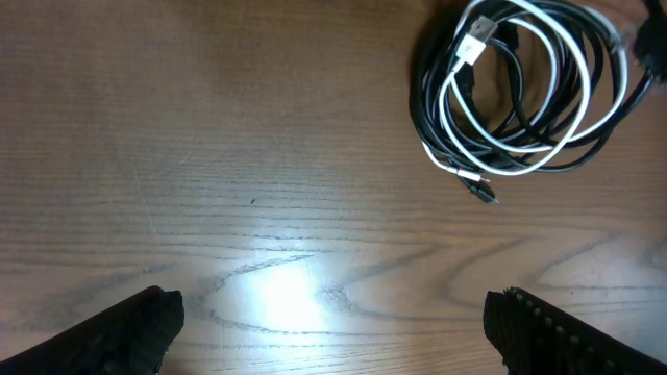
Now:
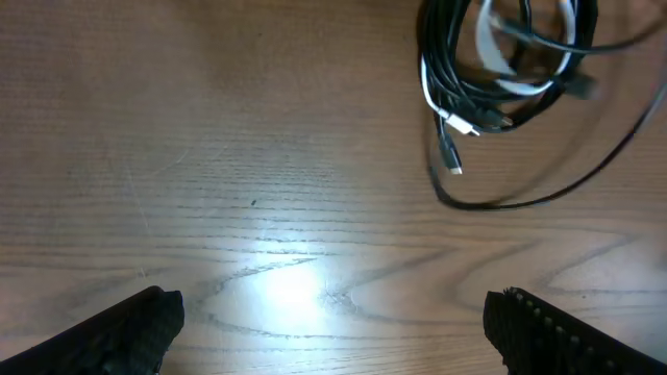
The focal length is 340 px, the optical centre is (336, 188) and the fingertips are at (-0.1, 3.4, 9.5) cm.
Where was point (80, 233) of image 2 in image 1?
[88, 231]
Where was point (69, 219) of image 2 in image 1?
[78, 217]
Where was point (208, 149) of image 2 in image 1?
[211, 150]
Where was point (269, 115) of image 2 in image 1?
[267, 118]
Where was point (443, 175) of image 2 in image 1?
[434, 175]
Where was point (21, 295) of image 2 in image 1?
[29, 291]
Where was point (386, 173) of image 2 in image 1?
[378, 173]
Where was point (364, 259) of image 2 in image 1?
[358, 256]
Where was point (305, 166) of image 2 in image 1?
[302, 166]
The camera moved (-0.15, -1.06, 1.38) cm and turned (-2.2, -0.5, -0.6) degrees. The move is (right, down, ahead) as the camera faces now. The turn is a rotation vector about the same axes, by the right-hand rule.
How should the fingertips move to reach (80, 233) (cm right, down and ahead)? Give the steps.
Same point in image 1: (88, 231)
Lens distortion: small
Without the rotation = (88, 231) rotated by (2.2, 0.5, 0.6) degrees = (93, 215)
Parallax in y = 215 - 233 = -18 px
Pixels from centre = 215 - 188 = 27 px
Depth = (focal length * move down - pixels from centre * move ahead) / parallax = (340 * (-1.06) - 27 * 1.38) / (-18) = (-360.4 - 37.26) / (-18) = -397.66 / (-18) = 22.1 cm
Right of the camera ≈ -16.8 cm
Down from the camera ≈ 3.0 cm
From the fingertips = (right, down, depth) - fingertips = (-16.8, 3.0, 22.1) - (-0.1, 3.4, 9.5) = (-16.7, -0.4, 12.6) cm
Would closing now pinch that exact spot? no
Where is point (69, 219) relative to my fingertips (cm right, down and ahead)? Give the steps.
Same point in image 1: (78, 217)
Lens distortion: small
Without the rotation = (78, 217) rotated by (2.2, 0.5, 0.6) degrees = (83, 201)
Parallax in y = 201 - 219 = -18 px
Pixels from centre = 201 - 188 = 13 px
Depth = (focal length * move down - pixels from centre * move ahead) / parallax = (340 * (-1.06) - 13 * 1.38) / (-18) = (-360.4 - 17.94) / (-18) = -378.34 / (-18) = 21.0 cm
Right of the camera ≈ -16.7 cm
Down from the camera ≈ 2.0 cm
From the fingertips = (right, down, depth) - fingertips = (-16.7, 2.0, 21.0) - (-0.1, 3.4, 9.5) = (-16.6, -1.4, 11.5) cm
Would closing now pinch that exact spot? no
